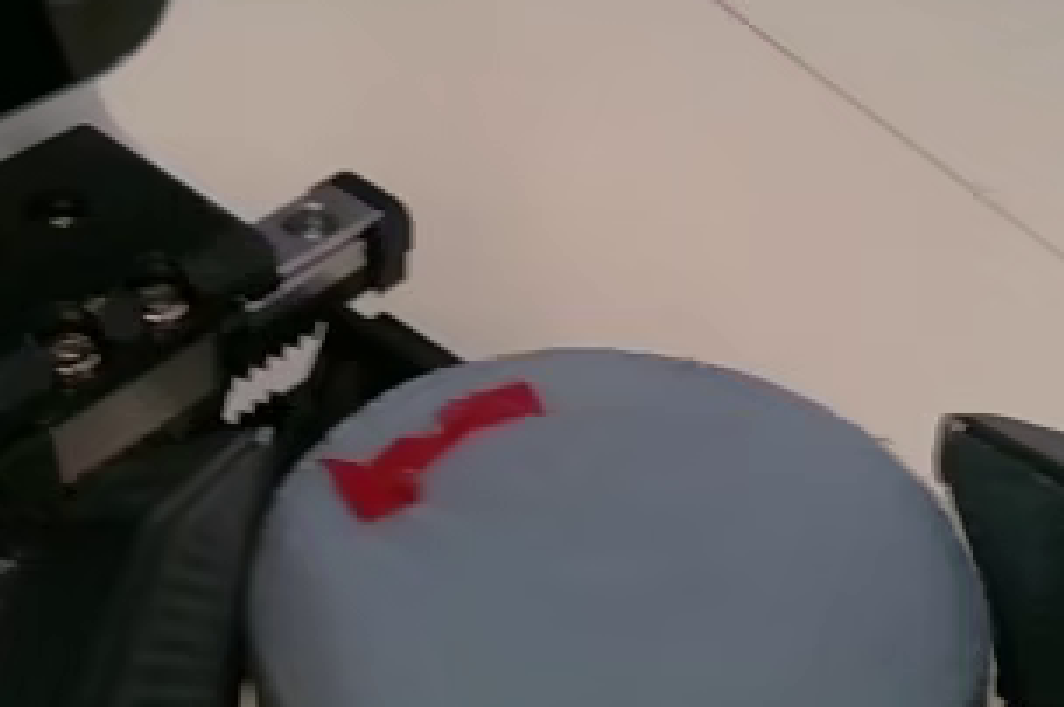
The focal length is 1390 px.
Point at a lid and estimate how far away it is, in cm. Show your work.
Position in the image: (614, 642)
Edge pixels: (257, 665), (988, 665)
Apparent size = 988 - 257 = 731 px
Actual size ≈ 4.5 cm
Distance from the camera = focal length × actual size / apparent size = 1390 × 4.5 / 731 = 8.6 cm
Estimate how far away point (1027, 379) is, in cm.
34.9
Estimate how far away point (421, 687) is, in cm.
8.2
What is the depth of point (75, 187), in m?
0.14
